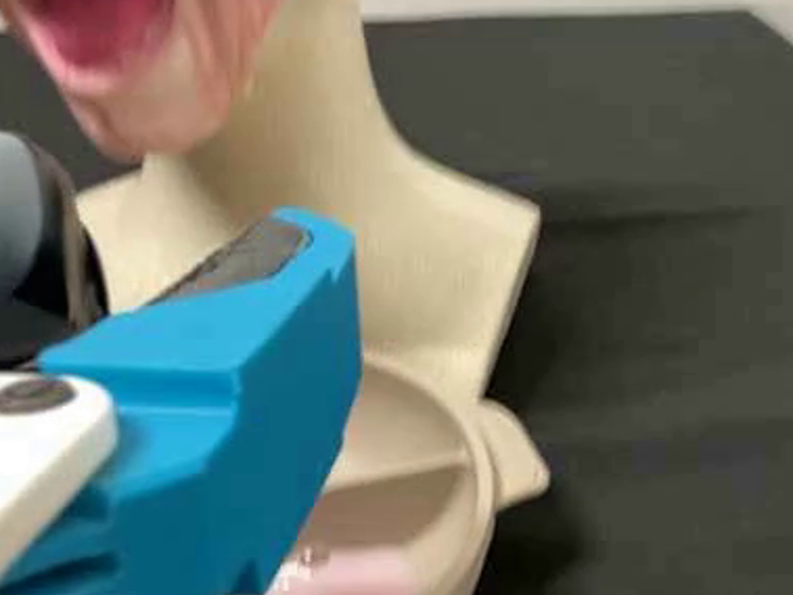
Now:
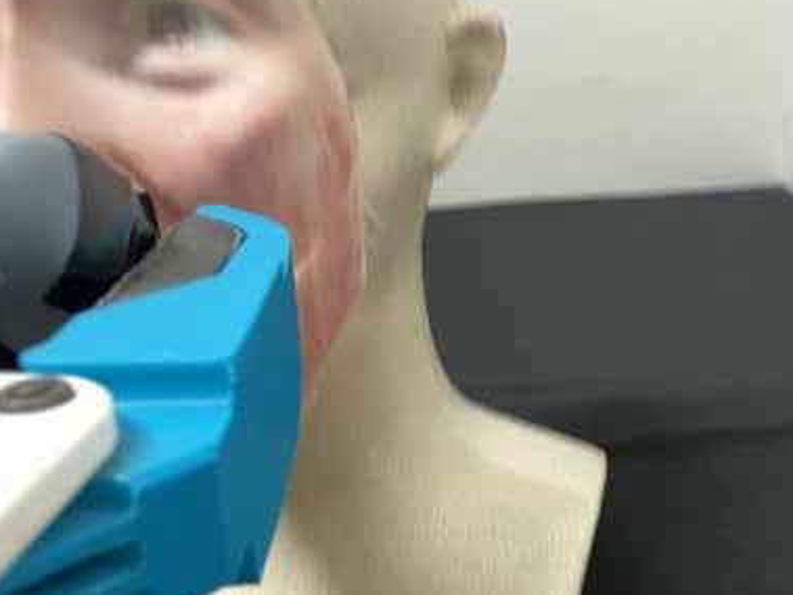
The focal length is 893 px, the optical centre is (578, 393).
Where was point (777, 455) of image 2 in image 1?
[707, 236]
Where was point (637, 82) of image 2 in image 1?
out of view
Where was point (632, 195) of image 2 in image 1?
[595, 14]
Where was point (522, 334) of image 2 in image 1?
[473, 132]
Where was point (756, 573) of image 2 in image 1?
[674, 325]
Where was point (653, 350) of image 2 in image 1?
[601, 149]
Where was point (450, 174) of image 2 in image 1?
out of view
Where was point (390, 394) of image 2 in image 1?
[327, 113]
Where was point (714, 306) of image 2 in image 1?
[664, 114]
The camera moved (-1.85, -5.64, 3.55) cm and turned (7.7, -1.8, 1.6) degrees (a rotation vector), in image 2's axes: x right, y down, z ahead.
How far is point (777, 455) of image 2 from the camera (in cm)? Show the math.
In image 1: (707, 236)
Lens distortion: small
With the camera's turn undone = (707, 236) rotated by (-7.7, 1.8, -1.6) degrees = (731, 353)
Shift in y = 353 - 455 = -102 px
Pixels from centre = 353 - 393 = -40 px
Depth = (focal length * move down - pixels from centre * move ahead) / shift = (893 * (-5.64) - (-40) * 3.55) / (-102) = (-5036.52 - (-142)) / (-102) = -4894.52 / (-102) = 48.0 cm
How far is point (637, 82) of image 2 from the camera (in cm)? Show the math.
In image 1: out of view, so can't triangulate
Estimated depth ~ 92.7 cm
